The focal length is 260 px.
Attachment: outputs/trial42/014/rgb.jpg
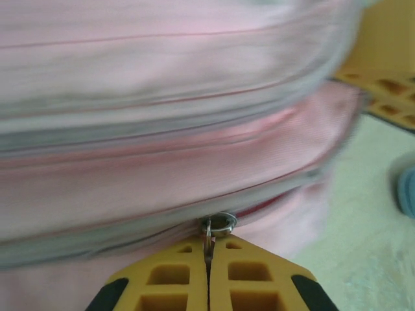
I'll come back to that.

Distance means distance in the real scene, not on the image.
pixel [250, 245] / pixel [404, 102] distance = 7.5 centimeters
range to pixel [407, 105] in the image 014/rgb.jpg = 9.1 centimeters
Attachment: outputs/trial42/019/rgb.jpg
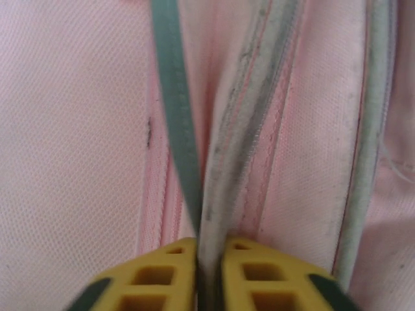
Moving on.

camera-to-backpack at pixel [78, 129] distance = 10.1 centimeters
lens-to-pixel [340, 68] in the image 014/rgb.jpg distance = 9.0 centimeters
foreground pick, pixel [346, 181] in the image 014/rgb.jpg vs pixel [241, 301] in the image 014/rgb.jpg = Pixel [241, 301] in the image 014/rgb.jpg
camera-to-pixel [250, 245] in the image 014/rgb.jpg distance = 8.0 centimeters
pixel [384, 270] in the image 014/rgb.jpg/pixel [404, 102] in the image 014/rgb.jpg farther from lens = Pixel [384, 270] in the image 014/rgb.jpg
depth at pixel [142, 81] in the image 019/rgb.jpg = 9.7 centimeters
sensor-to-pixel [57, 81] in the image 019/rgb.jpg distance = 10.0 centimeters
